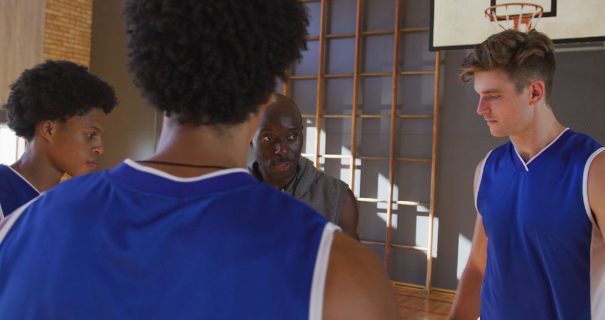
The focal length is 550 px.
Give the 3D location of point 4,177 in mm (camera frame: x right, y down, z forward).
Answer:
(-1066, 61, 1962)

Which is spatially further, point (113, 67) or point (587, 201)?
point (113, 67)

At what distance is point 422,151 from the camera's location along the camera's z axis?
6516 mm

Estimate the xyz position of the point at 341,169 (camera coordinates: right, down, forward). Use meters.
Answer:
(0.49, 0.12, 6.97)

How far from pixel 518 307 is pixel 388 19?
541 centimetres

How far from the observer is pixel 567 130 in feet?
6.27

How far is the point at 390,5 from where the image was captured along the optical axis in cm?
677

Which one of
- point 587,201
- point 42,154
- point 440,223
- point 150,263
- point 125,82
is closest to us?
point 150,263

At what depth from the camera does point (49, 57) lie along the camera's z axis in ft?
26.9

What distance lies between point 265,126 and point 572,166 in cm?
113

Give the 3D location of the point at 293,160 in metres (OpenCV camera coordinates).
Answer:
(-0.04, 0.00, 2.25)

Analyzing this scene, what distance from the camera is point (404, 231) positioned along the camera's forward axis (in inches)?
260

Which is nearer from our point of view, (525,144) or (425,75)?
(525,144)

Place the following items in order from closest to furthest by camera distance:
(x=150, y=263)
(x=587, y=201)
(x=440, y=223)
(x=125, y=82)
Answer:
(x=150, y=263) → (x=587, y=201) → (x=440, y=223) → (x=125, y=82)

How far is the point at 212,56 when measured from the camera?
84cm

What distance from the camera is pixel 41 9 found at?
8109 mm

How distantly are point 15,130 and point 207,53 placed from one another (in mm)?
1658

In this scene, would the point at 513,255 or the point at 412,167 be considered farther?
the point at 412,167

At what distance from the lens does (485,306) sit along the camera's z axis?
200cm

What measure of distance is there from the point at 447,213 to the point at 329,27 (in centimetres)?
283

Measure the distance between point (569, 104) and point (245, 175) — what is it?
5.73 metres

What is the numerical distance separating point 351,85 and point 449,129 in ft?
4.51

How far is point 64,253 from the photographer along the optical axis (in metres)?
0.79
